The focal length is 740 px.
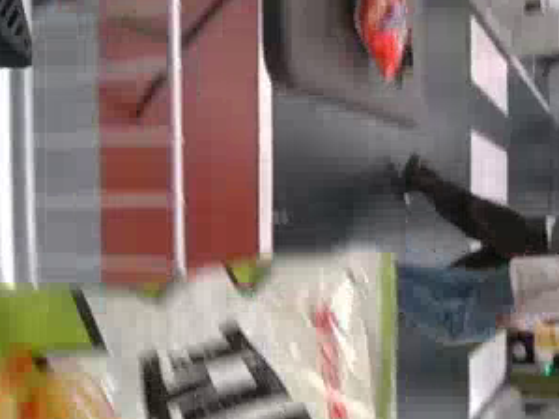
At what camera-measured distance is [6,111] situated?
352 mm

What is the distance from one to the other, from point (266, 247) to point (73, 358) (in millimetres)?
2544

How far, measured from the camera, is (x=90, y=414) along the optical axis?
242 millimetres

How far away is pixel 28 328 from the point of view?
0.26 meters

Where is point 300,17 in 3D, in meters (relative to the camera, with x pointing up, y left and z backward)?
(0.278, -0.031, -1.086)

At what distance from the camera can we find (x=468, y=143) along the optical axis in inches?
233.11

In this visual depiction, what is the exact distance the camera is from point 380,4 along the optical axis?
1.24 meters

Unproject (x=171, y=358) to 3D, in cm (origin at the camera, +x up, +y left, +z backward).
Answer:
(-5.2, 3.8, -25.8)

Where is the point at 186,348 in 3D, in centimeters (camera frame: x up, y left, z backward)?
(-5.0, 3.3, -26.1)

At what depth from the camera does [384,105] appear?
1425 millimetres

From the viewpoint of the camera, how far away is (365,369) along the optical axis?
271 mm

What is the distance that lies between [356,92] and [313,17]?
19.8 centimetres

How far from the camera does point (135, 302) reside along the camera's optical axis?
0.27 metres

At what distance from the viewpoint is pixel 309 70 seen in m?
1.12

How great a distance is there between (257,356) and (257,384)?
0.01 meters
